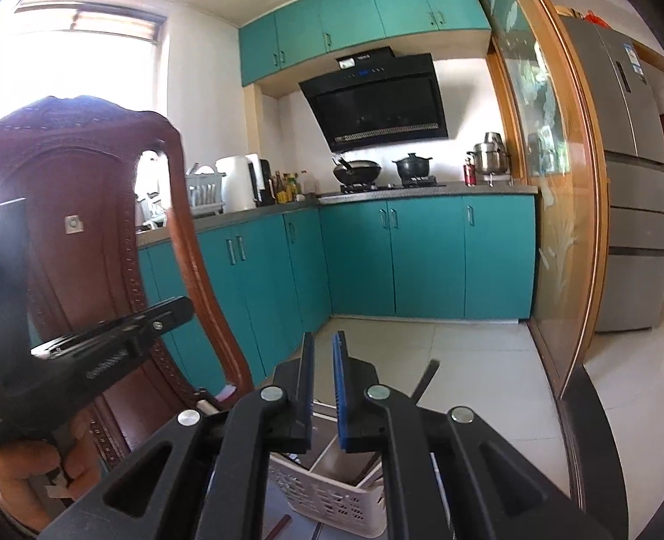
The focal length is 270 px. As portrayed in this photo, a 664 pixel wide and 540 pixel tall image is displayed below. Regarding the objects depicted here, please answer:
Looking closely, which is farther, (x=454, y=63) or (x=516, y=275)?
(x=454, y=63)

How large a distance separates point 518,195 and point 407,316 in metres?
0.958

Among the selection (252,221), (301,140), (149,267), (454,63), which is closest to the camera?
(149,267)

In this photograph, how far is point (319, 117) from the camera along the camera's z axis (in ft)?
5.661

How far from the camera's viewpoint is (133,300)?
0.937 ft

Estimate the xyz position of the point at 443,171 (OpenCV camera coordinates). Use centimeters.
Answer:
(77.5, -68.0, 169.3)

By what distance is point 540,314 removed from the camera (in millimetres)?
1107

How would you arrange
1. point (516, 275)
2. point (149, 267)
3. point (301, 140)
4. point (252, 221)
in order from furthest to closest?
point (301, 140) > point (516, 275) > point (252, 221) > point (149, 267)

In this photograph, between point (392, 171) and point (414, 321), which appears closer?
point (414, 321)

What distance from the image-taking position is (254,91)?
5.421 feet

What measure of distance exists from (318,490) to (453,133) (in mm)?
2014

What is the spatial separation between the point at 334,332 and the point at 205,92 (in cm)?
176.6

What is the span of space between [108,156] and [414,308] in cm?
158.2

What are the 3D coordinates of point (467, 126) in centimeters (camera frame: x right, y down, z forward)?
(95.3, -100.2, 153.9)

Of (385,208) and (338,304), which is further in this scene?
(338,304)

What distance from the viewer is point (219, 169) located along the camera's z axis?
1.059 meters

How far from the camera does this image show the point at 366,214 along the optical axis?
4.976 ft

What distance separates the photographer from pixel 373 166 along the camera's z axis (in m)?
1.622

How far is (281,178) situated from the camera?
1.986m

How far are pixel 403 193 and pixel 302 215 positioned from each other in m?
0.565

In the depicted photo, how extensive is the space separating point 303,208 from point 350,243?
1.158ft

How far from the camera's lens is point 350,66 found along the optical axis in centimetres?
144.7

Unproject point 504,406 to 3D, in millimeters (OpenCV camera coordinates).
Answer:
(666, 520, 788)
